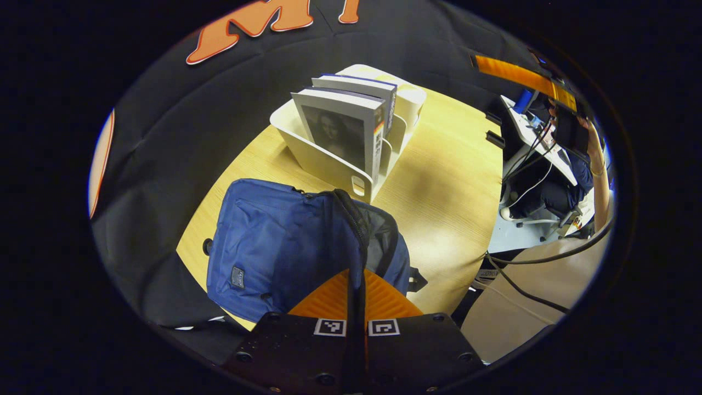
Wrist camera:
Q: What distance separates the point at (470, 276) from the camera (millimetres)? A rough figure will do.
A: 326 mm
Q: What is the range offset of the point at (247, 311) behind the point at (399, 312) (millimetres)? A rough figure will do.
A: 153 mm
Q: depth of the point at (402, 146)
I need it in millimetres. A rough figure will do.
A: 466 mm
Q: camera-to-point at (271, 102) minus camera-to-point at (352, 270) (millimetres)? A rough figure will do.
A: 317 mm
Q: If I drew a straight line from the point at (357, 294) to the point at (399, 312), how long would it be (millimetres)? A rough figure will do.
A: 32 mm
